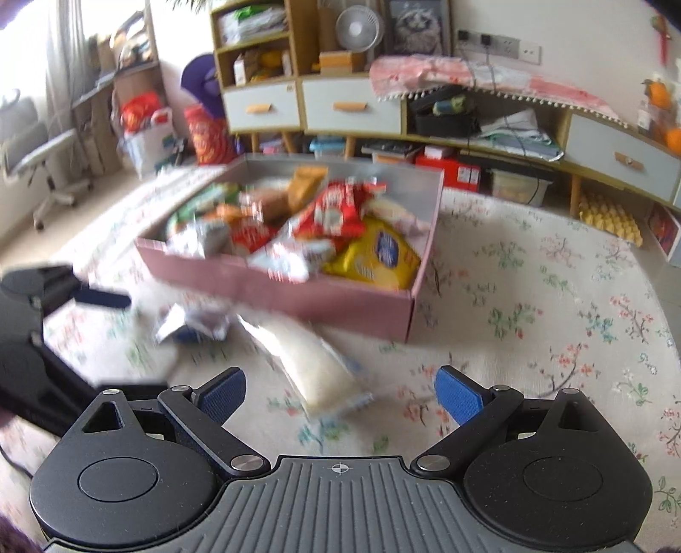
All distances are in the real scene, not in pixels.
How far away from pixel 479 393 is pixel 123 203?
0.577 metres

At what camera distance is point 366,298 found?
0.189 metres

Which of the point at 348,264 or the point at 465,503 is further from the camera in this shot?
the point at 348,264

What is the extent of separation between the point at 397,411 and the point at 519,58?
1270mm

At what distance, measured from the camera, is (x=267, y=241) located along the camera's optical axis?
268 millimetres

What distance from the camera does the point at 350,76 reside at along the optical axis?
34.55 inches

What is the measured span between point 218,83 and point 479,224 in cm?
134.9

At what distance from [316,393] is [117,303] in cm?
18.9

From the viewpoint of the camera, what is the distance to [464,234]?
298 millimetres

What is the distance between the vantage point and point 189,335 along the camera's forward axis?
21.0 centimetres

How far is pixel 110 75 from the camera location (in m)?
1.178

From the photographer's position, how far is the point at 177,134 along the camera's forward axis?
1.525m

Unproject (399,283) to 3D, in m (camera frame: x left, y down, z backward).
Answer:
(-0.040, -0.008, -0.219)

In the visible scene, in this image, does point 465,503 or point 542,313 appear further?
point 542,313

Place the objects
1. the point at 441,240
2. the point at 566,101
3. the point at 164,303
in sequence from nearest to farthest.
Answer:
the point at 164,303, the point at 441,240, the point at 566,101

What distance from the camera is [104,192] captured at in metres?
1.575

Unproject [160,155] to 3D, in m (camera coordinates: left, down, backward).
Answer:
(1.052, -0.810, -1.508)

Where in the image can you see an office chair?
(47, 158)
